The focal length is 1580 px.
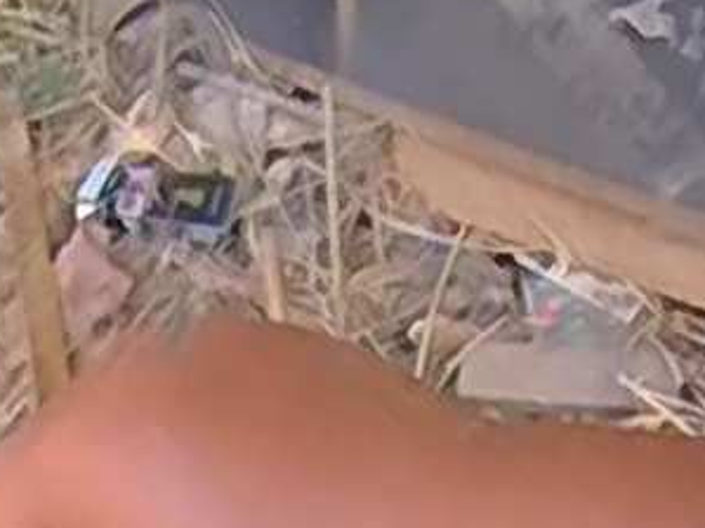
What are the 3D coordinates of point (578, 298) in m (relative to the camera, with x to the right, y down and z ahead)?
(0.154, 0.023, 1.062)

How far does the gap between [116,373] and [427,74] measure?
80.2 cm

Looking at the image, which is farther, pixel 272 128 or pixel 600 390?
pixel 272 128

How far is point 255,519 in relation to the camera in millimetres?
319

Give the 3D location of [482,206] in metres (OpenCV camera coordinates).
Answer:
(0.092, -0.041, 1.114)

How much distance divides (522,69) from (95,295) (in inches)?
12.45

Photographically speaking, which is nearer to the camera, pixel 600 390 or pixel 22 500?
pixel 22 500

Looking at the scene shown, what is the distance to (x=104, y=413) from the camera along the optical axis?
0.325 meters

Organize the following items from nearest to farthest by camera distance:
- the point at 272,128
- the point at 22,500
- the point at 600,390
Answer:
the point at 22,500 → the point at 600,390 → the point at 272,128

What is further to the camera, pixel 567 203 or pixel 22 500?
pixel 567 203

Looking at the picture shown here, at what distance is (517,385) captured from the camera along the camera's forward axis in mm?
992

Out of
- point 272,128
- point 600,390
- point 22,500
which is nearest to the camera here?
point 22,500

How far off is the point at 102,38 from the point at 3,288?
270 mm

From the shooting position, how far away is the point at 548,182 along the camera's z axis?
105.2cm

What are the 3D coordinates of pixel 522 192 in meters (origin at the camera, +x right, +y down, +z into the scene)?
(0.117, -0.049, 1.075)

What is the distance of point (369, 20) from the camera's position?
1141mm

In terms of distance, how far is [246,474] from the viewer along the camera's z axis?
12.57 inches

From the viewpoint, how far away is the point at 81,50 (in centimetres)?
127.1

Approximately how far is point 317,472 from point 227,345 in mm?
34

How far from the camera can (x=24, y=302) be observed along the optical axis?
108.1cm

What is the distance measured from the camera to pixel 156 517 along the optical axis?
32.0cm

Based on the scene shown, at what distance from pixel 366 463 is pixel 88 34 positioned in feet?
3.324

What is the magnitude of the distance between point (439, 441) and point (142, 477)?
59 mm
